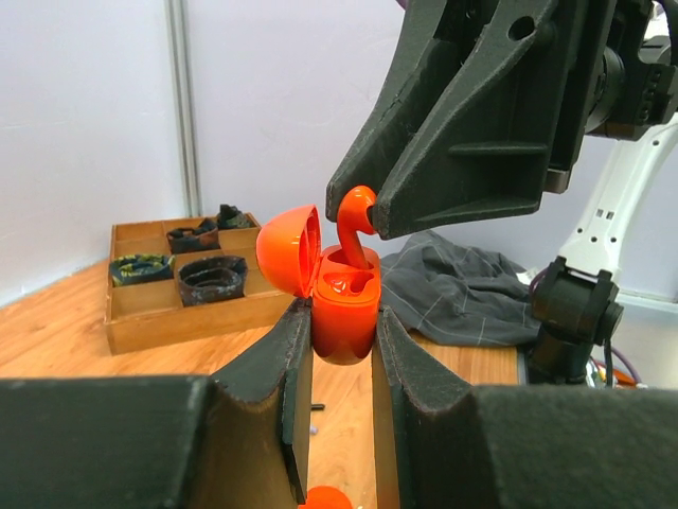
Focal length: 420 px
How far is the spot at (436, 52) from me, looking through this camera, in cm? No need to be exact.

15

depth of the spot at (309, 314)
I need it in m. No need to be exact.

0.13

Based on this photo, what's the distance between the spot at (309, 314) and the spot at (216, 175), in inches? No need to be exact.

35

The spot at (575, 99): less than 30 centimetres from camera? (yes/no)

yes

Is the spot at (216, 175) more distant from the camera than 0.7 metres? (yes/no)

yes

